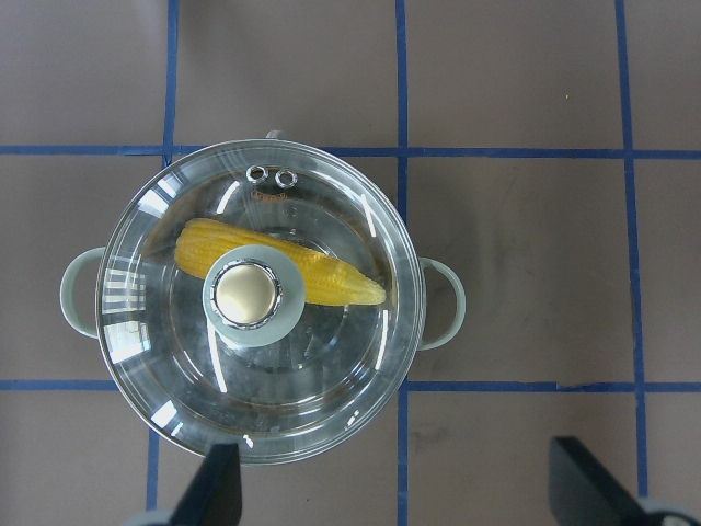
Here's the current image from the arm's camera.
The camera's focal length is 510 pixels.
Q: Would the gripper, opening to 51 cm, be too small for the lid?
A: Nope
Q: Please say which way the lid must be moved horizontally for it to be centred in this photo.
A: Right
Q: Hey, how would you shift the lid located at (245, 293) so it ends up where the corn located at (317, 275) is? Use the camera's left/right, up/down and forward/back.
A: Right 3.6 cm, then up 0.8 cm, then forward 10.7 cm
